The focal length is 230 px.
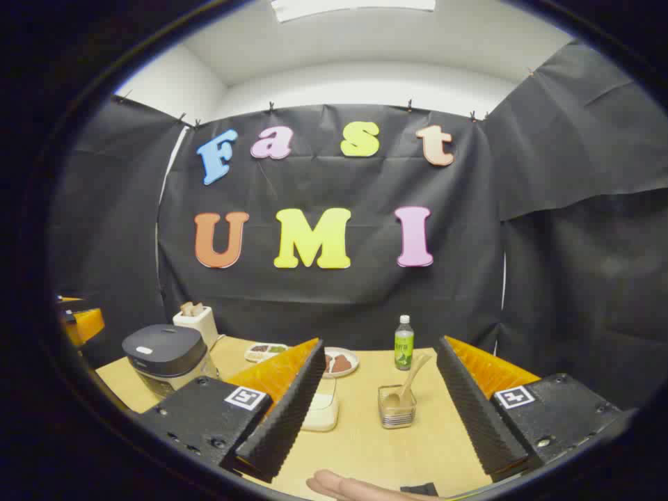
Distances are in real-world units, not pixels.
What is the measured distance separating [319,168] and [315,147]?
0.506 ft

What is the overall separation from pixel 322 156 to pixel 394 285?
31.90 inches

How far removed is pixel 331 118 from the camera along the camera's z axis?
1.067m

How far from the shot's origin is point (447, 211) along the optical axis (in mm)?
939

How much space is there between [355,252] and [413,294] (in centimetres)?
34.6

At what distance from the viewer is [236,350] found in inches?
30.12

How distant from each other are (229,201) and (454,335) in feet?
4.359

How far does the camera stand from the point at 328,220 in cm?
105.6

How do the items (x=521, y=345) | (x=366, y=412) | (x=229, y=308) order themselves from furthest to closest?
(x=229, y=308)
(x=521, y=345)
(x=366, y=412)

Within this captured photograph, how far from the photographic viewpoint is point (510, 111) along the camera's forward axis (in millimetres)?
621

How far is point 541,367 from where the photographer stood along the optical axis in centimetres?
48.5

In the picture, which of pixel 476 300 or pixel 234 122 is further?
pixel 234 122

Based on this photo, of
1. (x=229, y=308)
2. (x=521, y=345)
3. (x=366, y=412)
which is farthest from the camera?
(x=229, y=308)

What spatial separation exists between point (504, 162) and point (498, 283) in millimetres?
688

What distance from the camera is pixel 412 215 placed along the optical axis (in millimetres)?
982

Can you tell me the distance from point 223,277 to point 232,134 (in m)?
0.885

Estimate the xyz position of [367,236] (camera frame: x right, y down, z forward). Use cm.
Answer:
(15.3, -7.4, 101.7)

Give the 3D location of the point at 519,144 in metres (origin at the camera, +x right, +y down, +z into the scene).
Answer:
(0.791, -0.566, 0.630)

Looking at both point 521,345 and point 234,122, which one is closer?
point 521,345

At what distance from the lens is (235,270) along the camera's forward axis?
0.999 meters

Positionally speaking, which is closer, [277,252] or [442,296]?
[442,296]

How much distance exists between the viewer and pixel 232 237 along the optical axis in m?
1.008

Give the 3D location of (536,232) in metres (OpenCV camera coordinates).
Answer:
(0.801, -0.094, 0.625)
